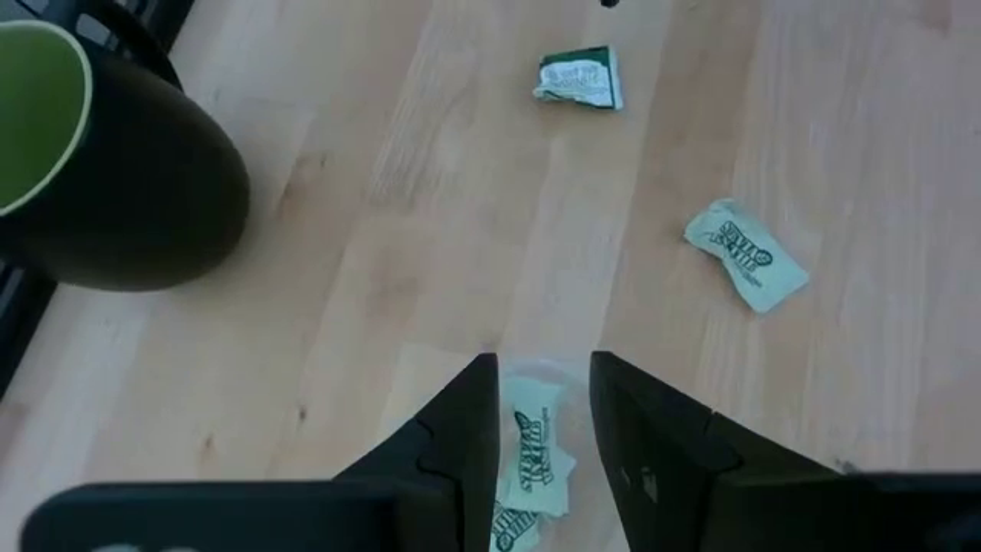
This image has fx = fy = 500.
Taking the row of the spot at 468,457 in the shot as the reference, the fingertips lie above it.
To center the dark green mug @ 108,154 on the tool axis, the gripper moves 15.3 cm left and 3.8 cm up.
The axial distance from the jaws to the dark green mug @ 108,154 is 8.9 cm.
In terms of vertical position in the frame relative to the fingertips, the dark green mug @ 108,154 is further up.
